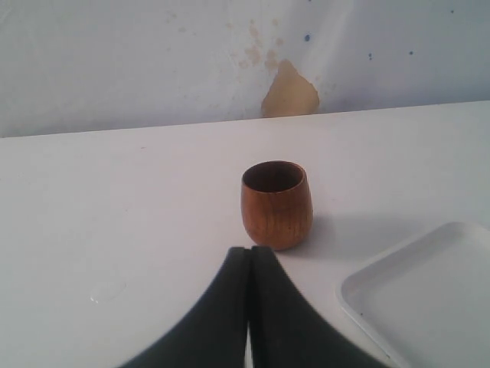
How much is the width of the wooden cup?
A: 72 mm
B: 156 mm
C: 33 mm
D: 337 mm
Answer:
A: 72 mm
Give me the range from the camera to the white tray.
A: 223 mm
B: 323 mm
C: 679 mm
D: 468 mm
Answer:
B: 323 mm
camera to the wooden cup distance pls
A: 126 mm
B: 357 mm
C: 212 mm
Answer:
B: 357 mm
